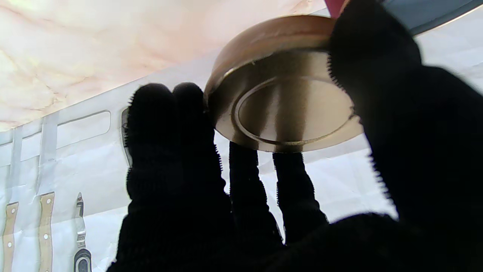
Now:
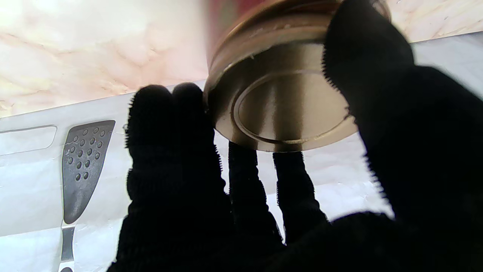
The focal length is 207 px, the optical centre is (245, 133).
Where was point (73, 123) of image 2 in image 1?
[124, 106]
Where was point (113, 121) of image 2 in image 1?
hidden
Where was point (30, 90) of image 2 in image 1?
[78, 78]
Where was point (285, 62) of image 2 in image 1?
moved
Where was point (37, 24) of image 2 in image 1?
[69, 2]
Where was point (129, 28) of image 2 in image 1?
out of view
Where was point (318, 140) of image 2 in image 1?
moved
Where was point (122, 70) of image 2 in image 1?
[159, 42]
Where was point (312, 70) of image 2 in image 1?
moved
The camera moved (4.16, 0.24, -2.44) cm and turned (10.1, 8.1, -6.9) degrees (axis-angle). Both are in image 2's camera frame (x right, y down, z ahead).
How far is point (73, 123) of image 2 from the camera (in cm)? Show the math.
Match in image 1: (124, 106)
Lens distortion: small
Corrected for the turn = (124, 106) rotated by (-10.1, -8.1, 6.9) degrees = (86, 124)
Disparity in x = 86 - 73 = 13 px
Pixels from centre = 86 - 245 = -159 px
Depth = (focal length × move right - pixels from centre × move ahead) / disparity = (207 × 4.16 - (-159) × (-2.44)) / 13 = (861.12 - 387.96) / 13 = 473.16 / 13 = 36.4 cm
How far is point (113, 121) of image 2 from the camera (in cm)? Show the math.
Match in image 1: hidden, so can't triangulate
Depth ≈ 37.0 cm
